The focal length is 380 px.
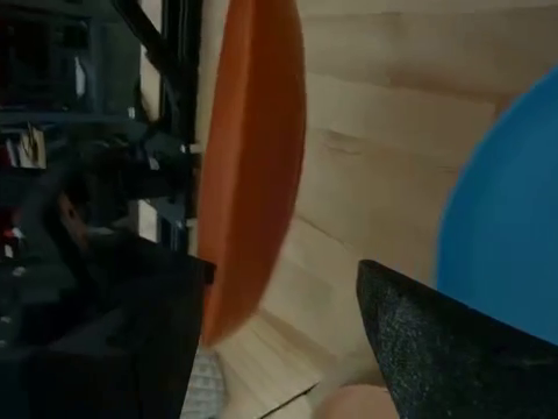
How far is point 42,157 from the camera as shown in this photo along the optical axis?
89.89 inches

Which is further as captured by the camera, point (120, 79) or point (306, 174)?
point (120, 79)

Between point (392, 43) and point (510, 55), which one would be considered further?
point (392, 43)

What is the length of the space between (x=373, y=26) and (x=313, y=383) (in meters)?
0.33

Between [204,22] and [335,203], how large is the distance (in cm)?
29.2

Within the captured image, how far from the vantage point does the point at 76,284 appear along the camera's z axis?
232 mm

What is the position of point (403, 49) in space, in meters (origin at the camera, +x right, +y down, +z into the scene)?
(0.087, -0.112, 0.270)

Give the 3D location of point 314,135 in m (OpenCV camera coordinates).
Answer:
(0.032, -0.067, 0.346)

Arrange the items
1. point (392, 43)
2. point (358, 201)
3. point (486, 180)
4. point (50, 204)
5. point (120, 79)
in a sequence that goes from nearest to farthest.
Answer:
1. point (486, 180)
2. point (50, 204)
3. point (392, 43)
4. point (358, 201)
5. point (120, 79)

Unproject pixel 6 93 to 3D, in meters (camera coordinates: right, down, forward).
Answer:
(-1.724, -0.733, 2.254)

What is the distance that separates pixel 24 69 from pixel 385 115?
9.004ft

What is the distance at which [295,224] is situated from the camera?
380 mm

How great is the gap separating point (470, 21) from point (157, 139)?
1.338ft

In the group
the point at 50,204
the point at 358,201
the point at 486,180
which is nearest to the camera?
the point at 486,180

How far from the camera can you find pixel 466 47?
240 mm

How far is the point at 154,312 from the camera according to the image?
0.07 meters

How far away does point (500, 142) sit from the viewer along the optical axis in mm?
150

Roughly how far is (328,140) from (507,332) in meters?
0.28

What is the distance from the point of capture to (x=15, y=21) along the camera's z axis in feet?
7.15

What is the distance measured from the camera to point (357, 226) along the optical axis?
0.32 meters

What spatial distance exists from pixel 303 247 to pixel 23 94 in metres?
2.67

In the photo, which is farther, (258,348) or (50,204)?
(258,348)

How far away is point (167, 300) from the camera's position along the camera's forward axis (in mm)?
74
